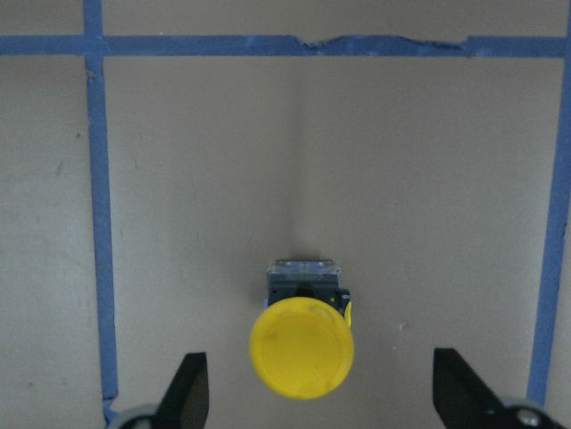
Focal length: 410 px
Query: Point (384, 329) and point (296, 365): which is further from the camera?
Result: Point (384, 329).
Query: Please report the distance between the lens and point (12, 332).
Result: 24 centimeters.
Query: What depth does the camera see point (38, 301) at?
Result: 24 centimeters.
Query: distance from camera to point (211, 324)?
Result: 23 centimeters.
